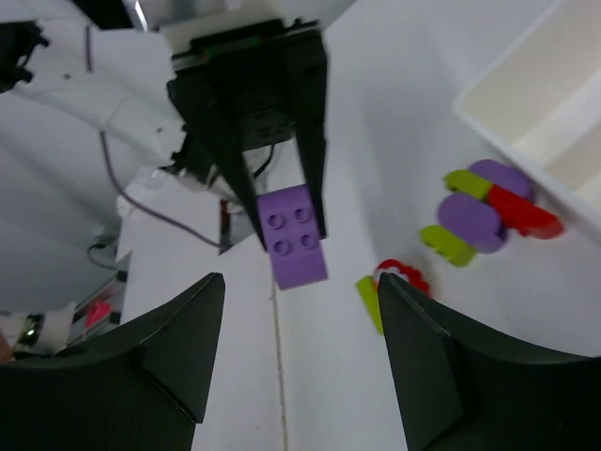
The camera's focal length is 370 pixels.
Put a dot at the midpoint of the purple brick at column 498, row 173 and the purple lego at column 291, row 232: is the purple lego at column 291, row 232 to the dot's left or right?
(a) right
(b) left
b
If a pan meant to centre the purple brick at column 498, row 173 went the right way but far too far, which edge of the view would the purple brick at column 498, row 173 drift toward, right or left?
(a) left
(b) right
a
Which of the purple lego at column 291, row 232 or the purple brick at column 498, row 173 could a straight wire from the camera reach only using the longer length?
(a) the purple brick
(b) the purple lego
a
